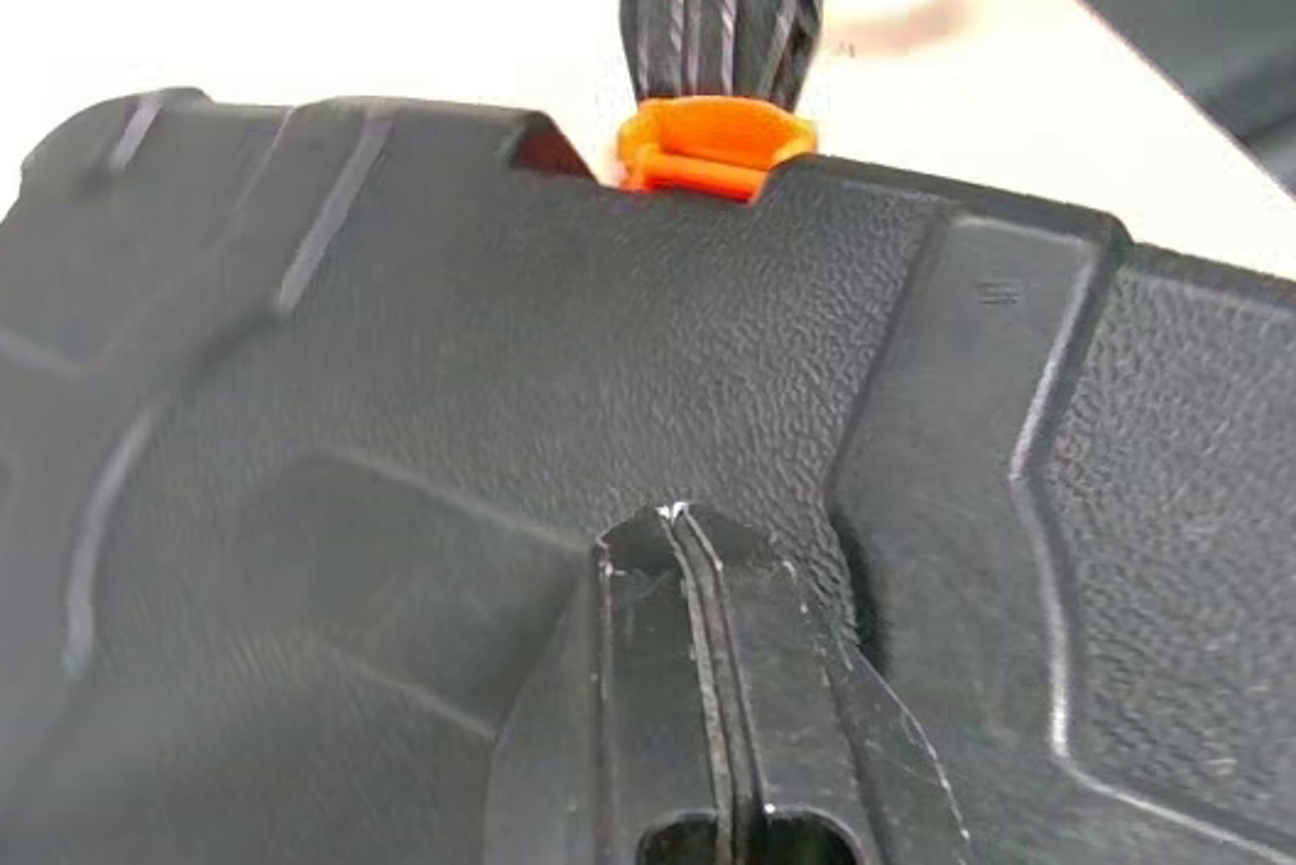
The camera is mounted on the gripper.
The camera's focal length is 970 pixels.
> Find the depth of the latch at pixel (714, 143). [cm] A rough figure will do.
13
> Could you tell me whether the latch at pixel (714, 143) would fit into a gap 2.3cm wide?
yep
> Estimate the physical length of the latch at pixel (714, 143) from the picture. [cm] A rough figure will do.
3
